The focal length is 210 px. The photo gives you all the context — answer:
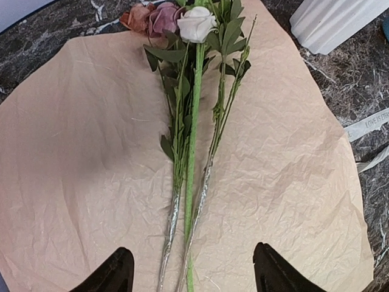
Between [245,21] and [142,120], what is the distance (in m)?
0.20

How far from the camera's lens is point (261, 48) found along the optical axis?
0.24 m

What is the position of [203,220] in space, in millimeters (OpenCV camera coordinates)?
(15, 81, 217)

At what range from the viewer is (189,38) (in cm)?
19.5

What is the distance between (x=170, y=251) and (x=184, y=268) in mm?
28

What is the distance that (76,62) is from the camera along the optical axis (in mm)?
203

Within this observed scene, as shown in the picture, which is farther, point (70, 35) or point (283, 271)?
point (70, 35)

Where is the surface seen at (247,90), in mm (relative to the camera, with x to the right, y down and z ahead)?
(70, -67, 237)

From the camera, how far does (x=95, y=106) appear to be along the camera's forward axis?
20.5 cm

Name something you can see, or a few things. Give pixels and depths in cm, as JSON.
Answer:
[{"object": "cream bloom", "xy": [195, 23], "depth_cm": 18.3}]

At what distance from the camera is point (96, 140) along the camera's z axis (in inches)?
8.01

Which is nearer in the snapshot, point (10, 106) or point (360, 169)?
point (10, 106)

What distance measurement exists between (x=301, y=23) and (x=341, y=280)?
38.7cm

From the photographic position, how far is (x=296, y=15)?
23.2cm

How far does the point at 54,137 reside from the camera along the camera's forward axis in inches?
7.83

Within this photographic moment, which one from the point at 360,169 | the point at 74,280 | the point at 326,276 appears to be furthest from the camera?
the point at 360,169

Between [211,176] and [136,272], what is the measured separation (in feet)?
0.46

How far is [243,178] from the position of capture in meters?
0.22
